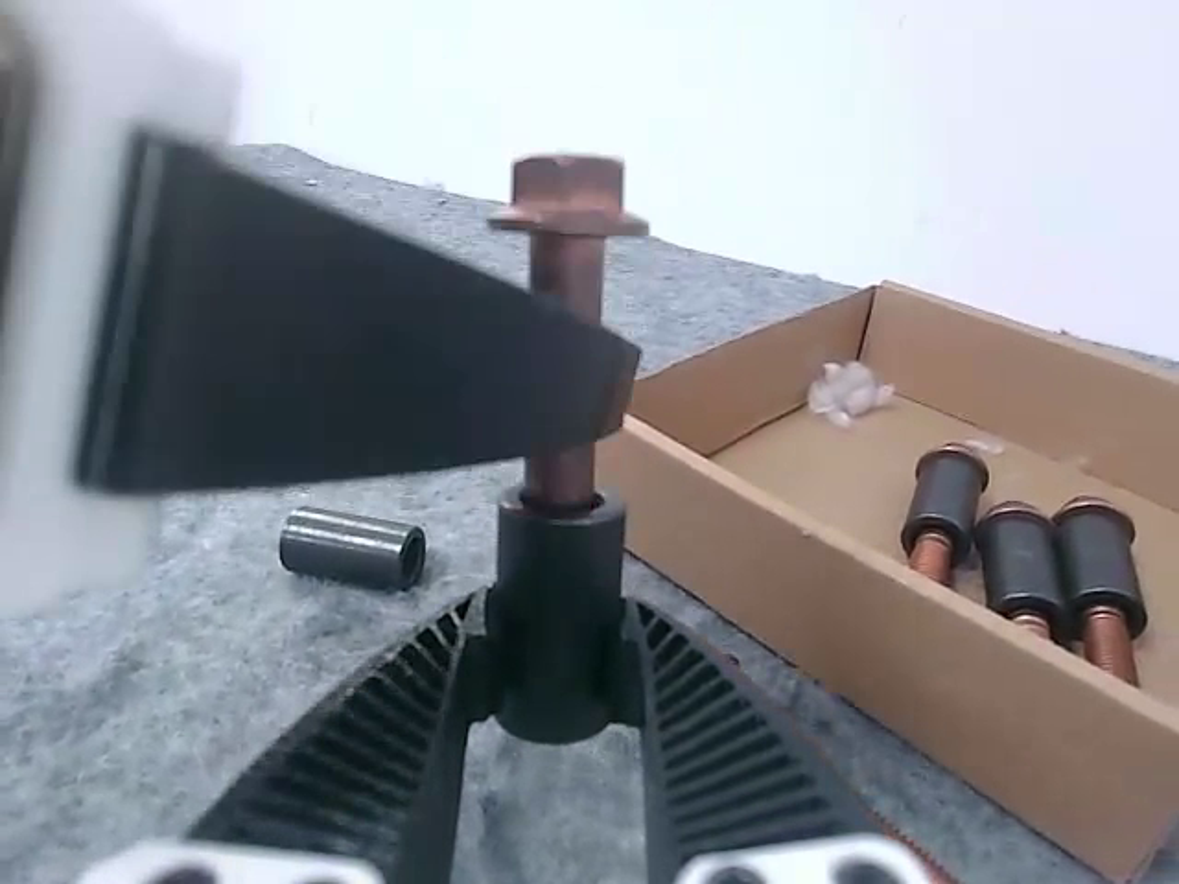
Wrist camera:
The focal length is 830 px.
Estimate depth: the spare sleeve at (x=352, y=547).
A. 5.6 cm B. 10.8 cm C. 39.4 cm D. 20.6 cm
D

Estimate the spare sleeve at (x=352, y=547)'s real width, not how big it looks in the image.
1.7 cm

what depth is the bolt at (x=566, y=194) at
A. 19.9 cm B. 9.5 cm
B

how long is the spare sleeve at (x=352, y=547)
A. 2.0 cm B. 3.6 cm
B

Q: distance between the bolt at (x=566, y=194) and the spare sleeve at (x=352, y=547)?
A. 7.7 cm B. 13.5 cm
B

